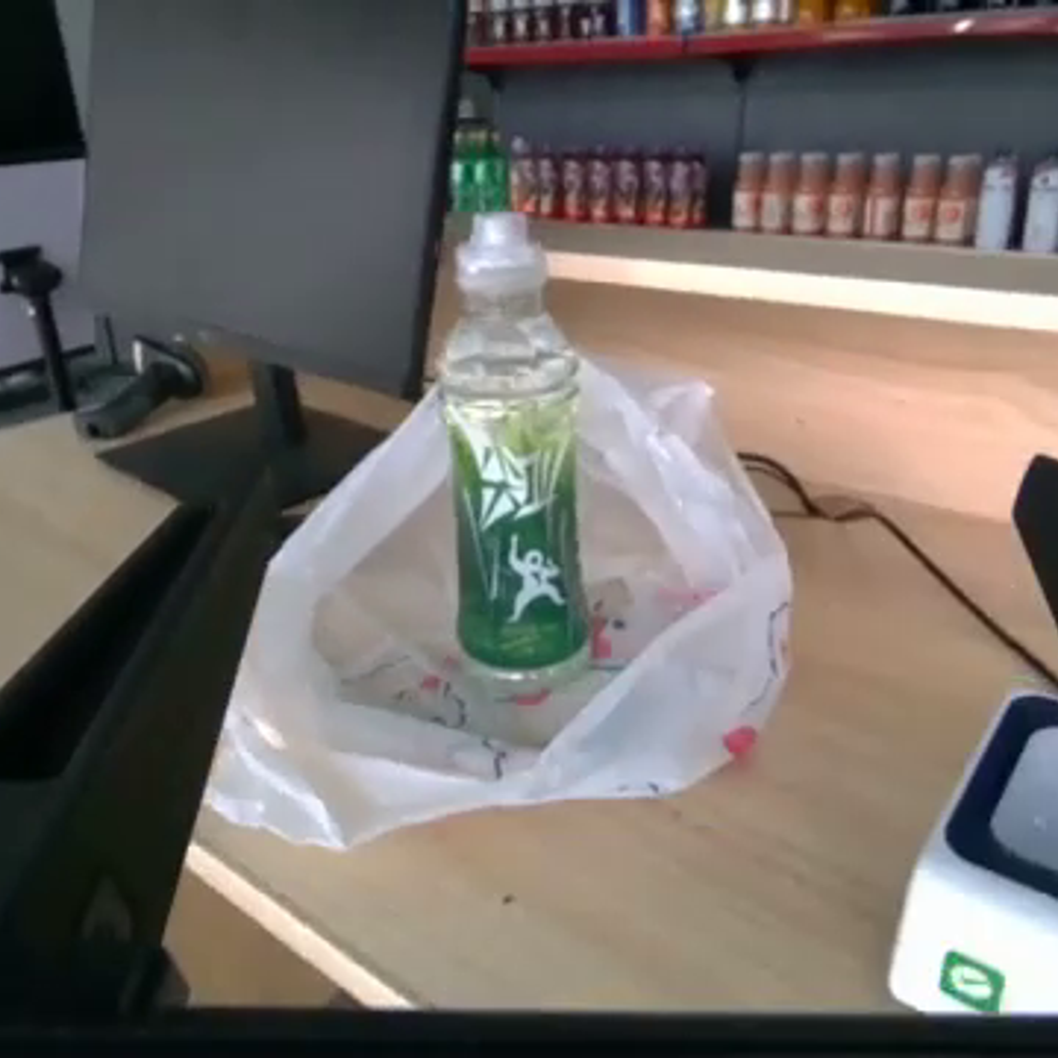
How long is the bottle near 506,380 in actual size? A rough figure will do. Answer in a sentence.
It's 23 centimetres long.
narrower than 7 centimetres, the bottle near 506,380? True or false?
True
depth from camera for the bag near 368,747
A rough figure will do. Tell me briefly.
Approximately 41 centimetres.
